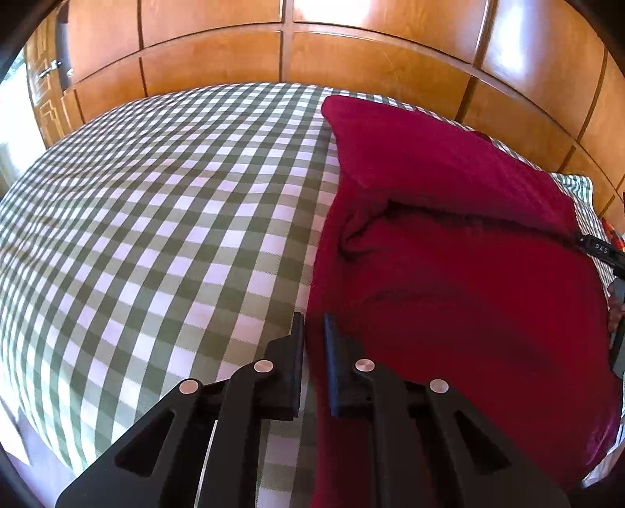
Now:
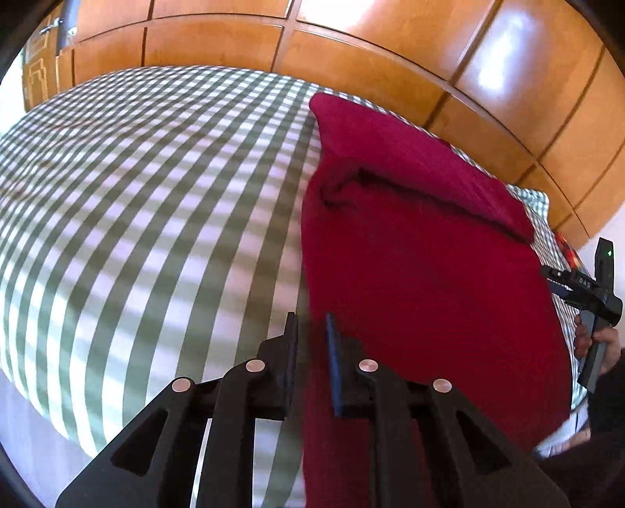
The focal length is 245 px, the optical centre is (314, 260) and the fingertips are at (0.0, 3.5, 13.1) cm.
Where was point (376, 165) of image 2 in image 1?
[407, 190]
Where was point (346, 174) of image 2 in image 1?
[370, 212]
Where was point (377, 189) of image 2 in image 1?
[409, 221]
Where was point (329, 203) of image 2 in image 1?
[349, 255]
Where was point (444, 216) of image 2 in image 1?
[488, 235]
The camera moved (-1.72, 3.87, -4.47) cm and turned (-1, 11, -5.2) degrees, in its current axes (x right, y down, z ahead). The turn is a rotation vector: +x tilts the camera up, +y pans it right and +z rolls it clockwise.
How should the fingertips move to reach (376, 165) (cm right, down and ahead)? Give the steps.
Same point in image 1: (407, 190)
Lens distortion: too large to triangulate
Depth by eye ≈ 24.0 cm
Right of the camera ≈ 6.5 cm
Down from the camera ≈ -10.1 cm
Offset = (right, down, depth) − fingertips = (6.5, -10.1, 24.0) − (0.0, 3.5, 13.1) = (6.5, -13.6, 10.9) cm
Between the fingers? no
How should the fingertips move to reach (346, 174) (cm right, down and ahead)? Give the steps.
Same point in image 1: (370, 212)
Lens distortion: too large to triangulate
Depth by eye ≈ 21.7 cm
Right of the camera ≈ 3.0 cm
Down from the camera ≈ -8.0 cm
Offset = (right, down, depth) − fingertips = (3.0, -8.0, 21.7) − (0.0, 3.5, 13.1) = (3.0, -11.5, 8.6) cm
Between the fingers? no
